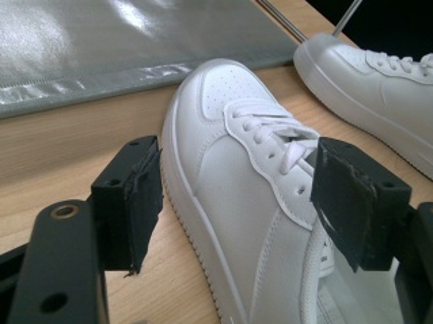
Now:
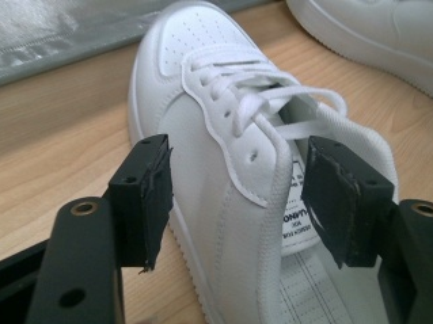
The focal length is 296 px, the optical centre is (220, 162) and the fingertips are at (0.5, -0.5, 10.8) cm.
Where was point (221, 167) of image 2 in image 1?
[269, 198]
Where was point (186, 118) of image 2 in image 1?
[229, 156]
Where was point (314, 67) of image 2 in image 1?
[314, 124]
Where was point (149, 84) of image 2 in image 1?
[193, 124]
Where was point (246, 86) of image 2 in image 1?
[278, 135]
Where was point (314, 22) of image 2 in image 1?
[319, 86]
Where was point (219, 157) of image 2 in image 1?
[266, 190]
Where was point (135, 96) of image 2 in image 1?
[174, 132]
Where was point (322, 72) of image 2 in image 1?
[321, 130]
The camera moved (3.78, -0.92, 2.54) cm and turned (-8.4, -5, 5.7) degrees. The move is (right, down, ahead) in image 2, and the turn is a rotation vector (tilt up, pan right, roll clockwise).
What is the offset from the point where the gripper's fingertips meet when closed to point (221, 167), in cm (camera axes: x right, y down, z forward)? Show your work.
Same point in image 1: (269, 198)
Lens distortion: small
With the camera's turn undone = (269, 198) rotated by (8.4, 5, -5.7) degrees = (297, 148)
Shift in x = 297 − 221 = 76 px
Pixels from centre = 297 − 220 = 77 px
Depth = (focal length × move right − pixels from centre × move ahead) ÷ shift = (296 × 3.78 − 77 × 2.54) ÷ 76 = (1118.88 − 195.58) ÷ 76 = 923.3 ÷ 76 = 12.1 cm
Right of the camera = (x − centre x) × depth ÷ focal length = (221 − 220) × 12.1 ÷ 296 = 0.0 cm
Down from the camera = (y − centre y) × depth ÷ focal length = (167 − 162) × 12.1 ÷ 296 = 0.2 cm
From the fingertips = (right, down, depth) − fingertips = (0.0, 0.2, 12.1) − (0.5, -0.5, 10.8) = (-0.5, 0.7, 1.3) cm
Between the fingers? maybe
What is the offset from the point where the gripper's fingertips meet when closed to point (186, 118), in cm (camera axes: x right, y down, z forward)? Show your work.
Same point in image 1: (229, 156)
Lens distortion: small
With the camera's turn undone = (229, 156) rotated by (8.4, 5, -5.7) degrees = (252, 110)
Shift in x = 252 − 186 = 66 px
Pixels from centre = 252 − 220 = 32 px
Depth = (focal length × move right − pixels from centre × move ahead) ÷ shift = (296 × 3.78 − 32 × 2.54) ÷ 66 = (1118.88 − 81.28) ÷ 66 = 1037.6 ÷ 66 = 15.7 cm
Right of the camera = (x − centre x) × depth ÷ focal length = (186 − 220) × 15.7 ÷ 296 = -1.8 cm
Down from the camera = (y − centre y) × depth ÷ focal length = (118 − 162) × 15.7 ÷ 296 = -2.3 cm
From the fingertips = (right, down, depth) − fingertips = (-1.8, -2.3, 15.7) − (0.5, -0.5, 10.8) = (-2.3, -1.8, 4.9) cm
Between the fingers? no
